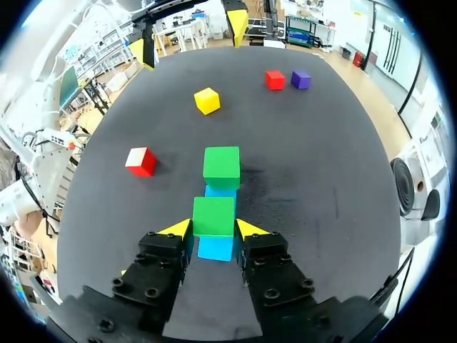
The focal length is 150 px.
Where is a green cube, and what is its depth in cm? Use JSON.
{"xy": [221, 163], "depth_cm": 12.7}
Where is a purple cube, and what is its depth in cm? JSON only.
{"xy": [300, 80], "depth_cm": 23.6}
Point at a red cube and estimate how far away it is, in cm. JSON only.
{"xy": [141, 161], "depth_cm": 17.6}
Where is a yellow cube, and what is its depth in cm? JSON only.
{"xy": [207, 98], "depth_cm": 22.1}
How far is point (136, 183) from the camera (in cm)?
19.7
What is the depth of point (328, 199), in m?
0.150
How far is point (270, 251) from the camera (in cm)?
6.8
